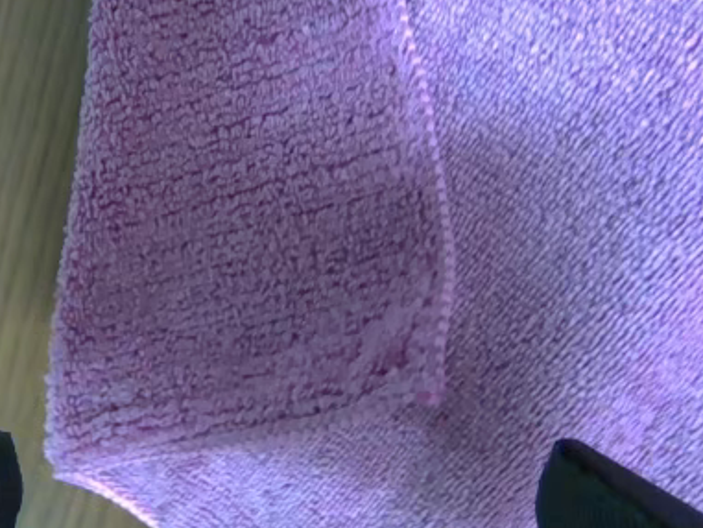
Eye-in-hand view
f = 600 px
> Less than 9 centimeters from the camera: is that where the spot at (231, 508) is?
no
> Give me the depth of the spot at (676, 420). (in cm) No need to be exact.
Maybe 12 centimeters.
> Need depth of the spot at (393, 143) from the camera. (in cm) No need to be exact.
12 centimeters or so.
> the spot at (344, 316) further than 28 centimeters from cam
no
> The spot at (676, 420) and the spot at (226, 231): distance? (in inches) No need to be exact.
roughly 4 inches
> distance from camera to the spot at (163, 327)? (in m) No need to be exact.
Roughly 0.14 meters.
